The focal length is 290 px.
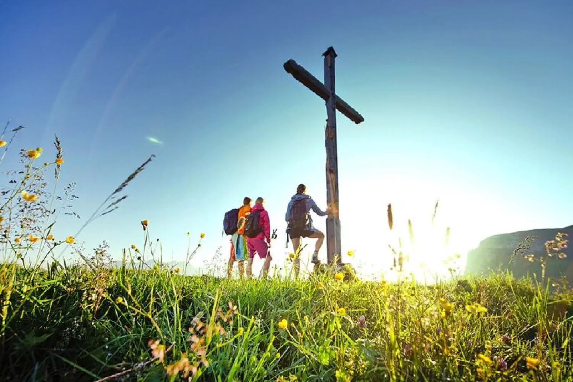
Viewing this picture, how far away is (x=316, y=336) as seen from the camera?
2188 mm

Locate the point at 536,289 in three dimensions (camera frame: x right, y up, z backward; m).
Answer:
(4.15, -1.64, -4.85)

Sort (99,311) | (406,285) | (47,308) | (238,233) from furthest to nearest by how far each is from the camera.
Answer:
1. (238,233)
2. (406,285)
3. (99,311)
4. (47,308)

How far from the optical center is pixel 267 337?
2143mm

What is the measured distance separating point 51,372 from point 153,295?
1145 millimetres

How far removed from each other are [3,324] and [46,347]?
0.82 ft

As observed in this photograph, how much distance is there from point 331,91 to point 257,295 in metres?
6.25

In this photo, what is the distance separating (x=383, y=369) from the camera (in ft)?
5.34

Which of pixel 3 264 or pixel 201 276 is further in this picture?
pixel 201 276

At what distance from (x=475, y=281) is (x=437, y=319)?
14.8 feet

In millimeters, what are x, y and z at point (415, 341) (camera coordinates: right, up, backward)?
(727, -851, -1650)

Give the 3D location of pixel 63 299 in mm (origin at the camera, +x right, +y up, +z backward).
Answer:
(-1471, -715, -1925)

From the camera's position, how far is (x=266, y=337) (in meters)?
2.11

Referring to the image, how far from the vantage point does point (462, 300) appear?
13.7 ft

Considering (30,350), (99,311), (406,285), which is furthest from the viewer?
(406,285)

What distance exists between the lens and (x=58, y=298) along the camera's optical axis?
1.66 meters

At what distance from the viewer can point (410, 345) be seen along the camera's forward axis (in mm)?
1764

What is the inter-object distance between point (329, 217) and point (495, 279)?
132 inches

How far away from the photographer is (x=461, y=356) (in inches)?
69.7

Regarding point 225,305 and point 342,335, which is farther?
point 225,305

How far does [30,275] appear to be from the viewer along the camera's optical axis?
1.88 meters

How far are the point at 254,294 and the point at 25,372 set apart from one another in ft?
5.73

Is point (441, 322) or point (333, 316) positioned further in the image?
point (333, 316)
